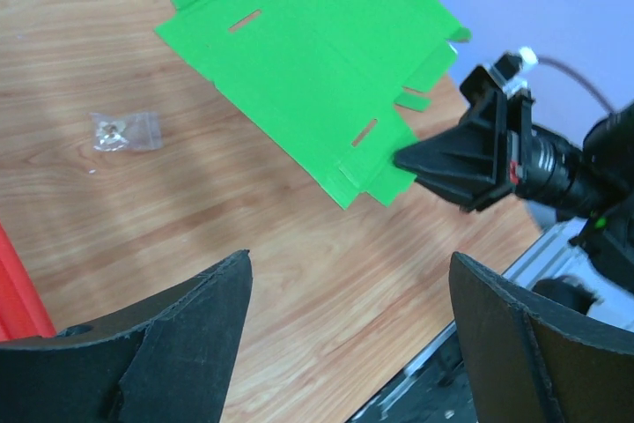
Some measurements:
gripper axis vs the green sheet seen at (x=316, y=78): inside 17 mm? Write 1 for yes and 0 for no. -> 0
If we only count the gripper's forward direction, how far is the green sheet seen at (x=316, y=78) from the fingertips? (in millimeters) -> 182
